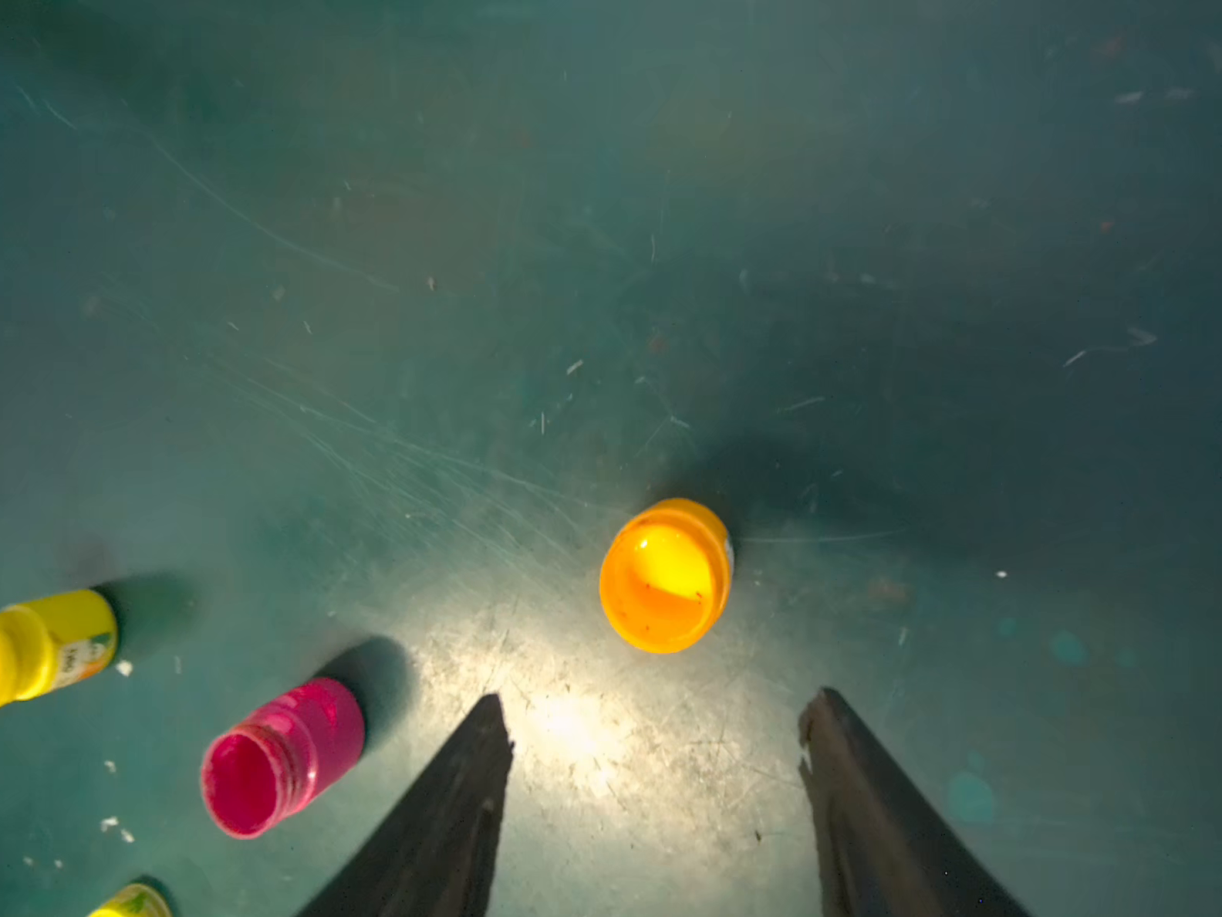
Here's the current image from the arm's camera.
Question: Determine whether the paint jar at (272, 763) is wider than 20mm.
A: No
B: Yes
Answer: B

Question: distance camera the paint jar at (272, 763)
A: 49mm
B: 157mm
C: 87mm
Answer: B

